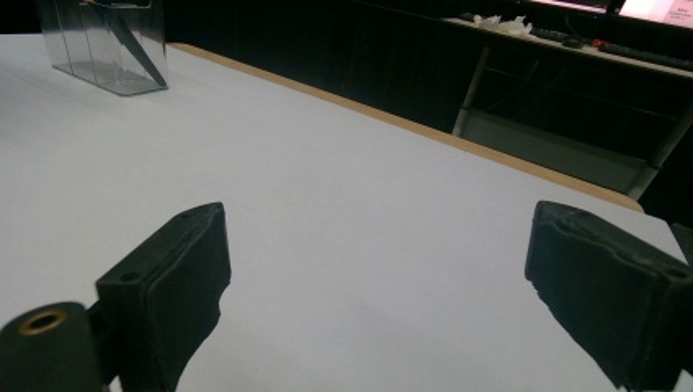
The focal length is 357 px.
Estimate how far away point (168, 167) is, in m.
0.27
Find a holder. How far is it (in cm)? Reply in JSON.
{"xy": [107, 41], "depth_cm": 34.7}
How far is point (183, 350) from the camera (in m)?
0.07
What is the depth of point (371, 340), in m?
0.17
